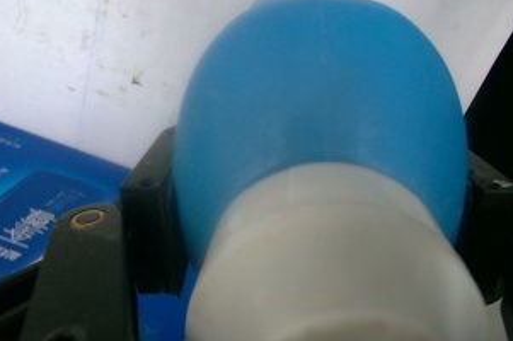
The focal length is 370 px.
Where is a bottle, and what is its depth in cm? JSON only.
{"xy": [319, 156], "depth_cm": 6.9}
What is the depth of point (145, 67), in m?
0.300
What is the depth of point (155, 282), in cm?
8.1
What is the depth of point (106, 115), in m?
0.318
